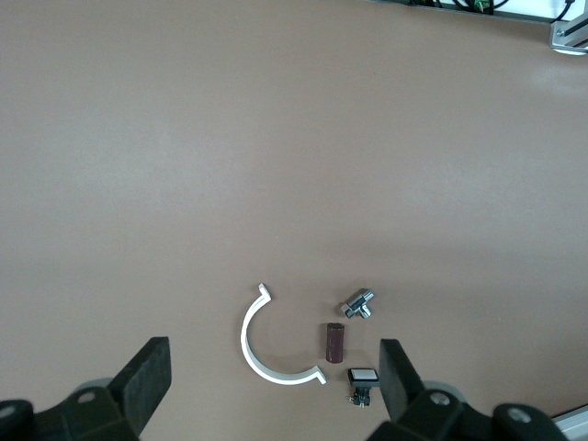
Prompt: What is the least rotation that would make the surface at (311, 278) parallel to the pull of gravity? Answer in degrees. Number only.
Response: 90

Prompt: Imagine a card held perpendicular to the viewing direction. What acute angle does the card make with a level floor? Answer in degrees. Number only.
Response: 5

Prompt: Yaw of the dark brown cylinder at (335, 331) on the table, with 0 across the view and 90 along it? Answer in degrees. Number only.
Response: 86

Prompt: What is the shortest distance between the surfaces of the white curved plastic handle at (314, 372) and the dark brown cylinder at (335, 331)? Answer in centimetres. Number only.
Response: 2.0

